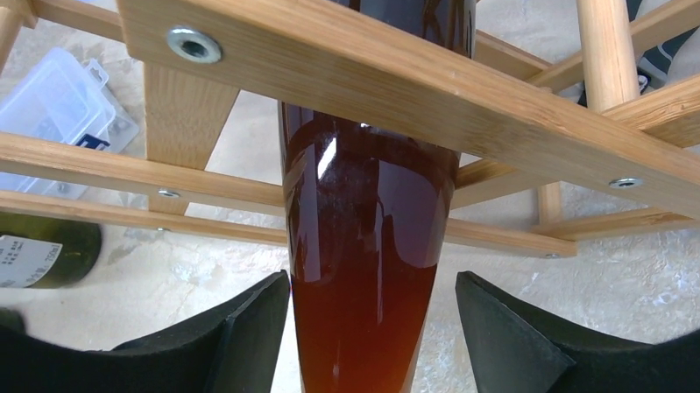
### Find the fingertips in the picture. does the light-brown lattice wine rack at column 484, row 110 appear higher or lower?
The light-brown lattice wine rack at column 484, row 110 is higher in the picture.

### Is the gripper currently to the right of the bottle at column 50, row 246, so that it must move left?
Yes

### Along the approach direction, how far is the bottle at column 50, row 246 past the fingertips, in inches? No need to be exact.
The bottle at column 50, row 246: 5 in.

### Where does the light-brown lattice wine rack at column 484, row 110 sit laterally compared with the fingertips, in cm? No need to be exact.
2 cm right to line up with the light-brown lattice wine rack at column 484, row 110.

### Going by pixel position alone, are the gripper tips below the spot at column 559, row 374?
No.

